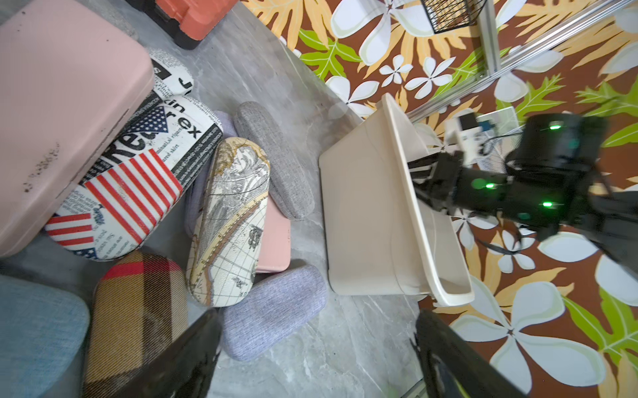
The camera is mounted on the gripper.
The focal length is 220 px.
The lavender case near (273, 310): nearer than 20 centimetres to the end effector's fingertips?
Yes
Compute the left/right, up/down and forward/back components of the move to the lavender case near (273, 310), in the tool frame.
Left by 4.9 centimetres, down by 12.9 centimetres, forward by 10.5 centimetres
